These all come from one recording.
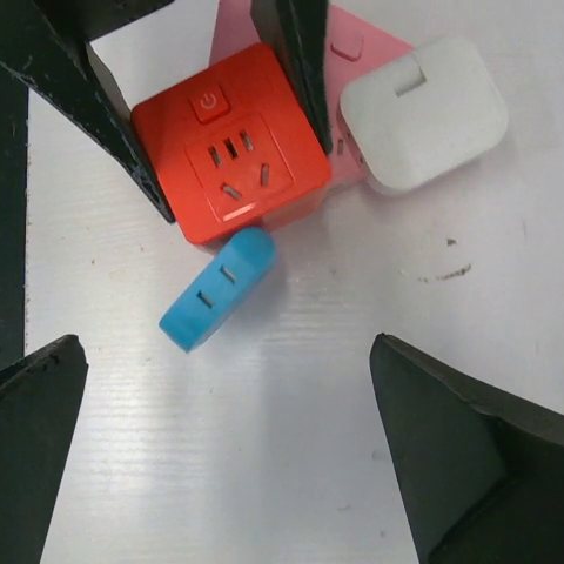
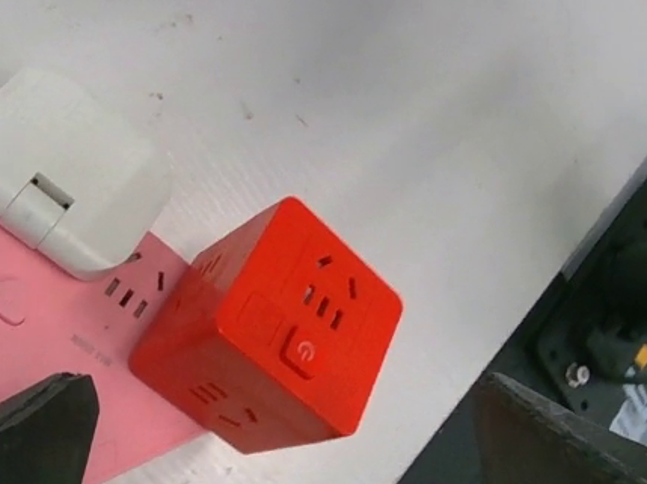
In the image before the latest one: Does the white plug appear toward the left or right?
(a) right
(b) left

(a) right

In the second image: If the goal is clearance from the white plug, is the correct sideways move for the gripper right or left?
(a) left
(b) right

(b) right

